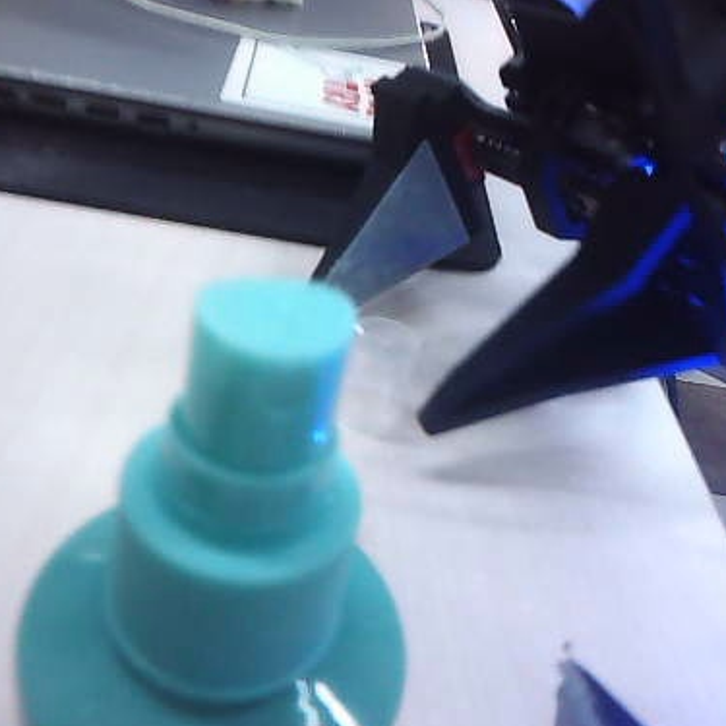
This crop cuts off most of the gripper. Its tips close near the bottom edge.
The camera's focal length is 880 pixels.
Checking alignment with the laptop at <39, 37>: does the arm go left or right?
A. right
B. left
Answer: B
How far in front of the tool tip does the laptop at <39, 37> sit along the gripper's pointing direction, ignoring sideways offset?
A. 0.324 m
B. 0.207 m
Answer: A
